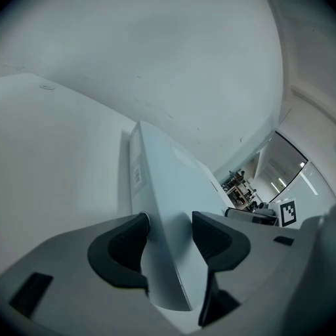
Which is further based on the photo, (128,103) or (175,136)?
(175,136)

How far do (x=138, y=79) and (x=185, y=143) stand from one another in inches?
22.77

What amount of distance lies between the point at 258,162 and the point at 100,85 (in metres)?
4.578

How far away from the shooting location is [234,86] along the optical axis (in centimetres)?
53.3

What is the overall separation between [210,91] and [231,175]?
1.506m

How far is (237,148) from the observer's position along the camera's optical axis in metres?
1.188

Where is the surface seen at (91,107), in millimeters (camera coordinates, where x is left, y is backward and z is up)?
(285, -281, 224)

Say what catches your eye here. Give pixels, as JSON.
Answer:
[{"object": "panel", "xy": [170, 177]}]

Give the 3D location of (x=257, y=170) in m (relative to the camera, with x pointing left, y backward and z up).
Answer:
(-4.401, -3.883, -0.128)

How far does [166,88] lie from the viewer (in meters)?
0.448

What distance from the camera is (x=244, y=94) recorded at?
60.0 cm

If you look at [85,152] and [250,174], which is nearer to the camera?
[85,152]

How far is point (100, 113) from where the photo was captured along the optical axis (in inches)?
11.85

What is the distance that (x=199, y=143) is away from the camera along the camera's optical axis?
2.848ft

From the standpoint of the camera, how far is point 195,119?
66.7cm

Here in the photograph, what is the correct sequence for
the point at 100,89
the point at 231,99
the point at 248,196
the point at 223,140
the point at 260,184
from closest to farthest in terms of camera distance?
the point at 100,89 < the point at 231,99 < the point at 223,140 < the point at 248,196 < the point at 260,184

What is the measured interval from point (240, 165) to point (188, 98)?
1.562m

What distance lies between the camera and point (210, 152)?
3.354 feet
